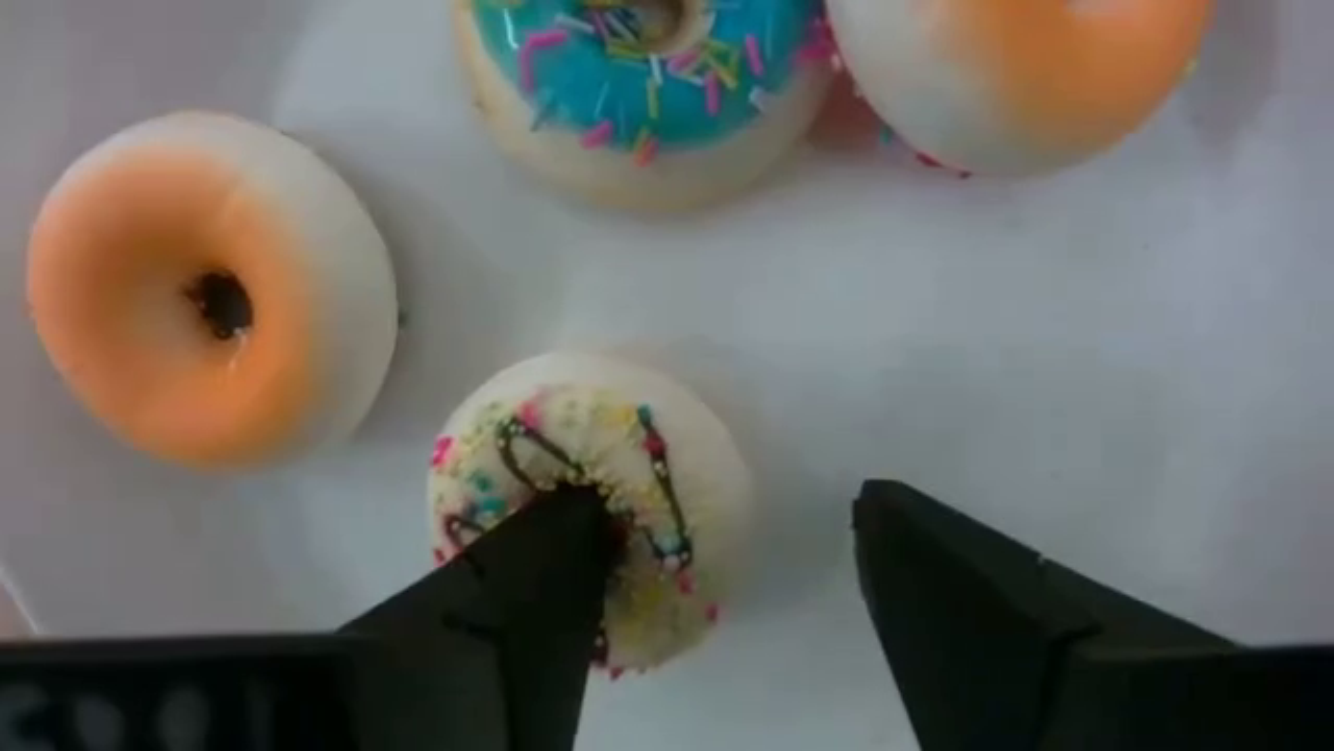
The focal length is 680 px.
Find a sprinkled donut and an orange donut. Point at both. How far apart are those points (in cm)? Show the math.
Sprinkled donut: at (651, 97), depth ≈ 8.2 cm
Orange donut: at (1011, 84), depth ≈ 7.0 cm
Offset in the image plane ≈ 3.8 cm
Depth offset = 8.2 - 7.0 = 1.2 cm
Distance = √(offset in the image plane² + depth offset²) = √(3.8² + 1.2²) = 4.0 cm
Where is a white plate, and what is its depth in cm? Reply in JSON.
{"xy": [1039, 345], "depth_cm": 10.2}
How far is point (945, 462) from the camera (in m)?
0.107
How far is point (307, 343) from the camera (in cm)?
8.7
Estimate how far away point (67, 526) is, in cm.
9.5
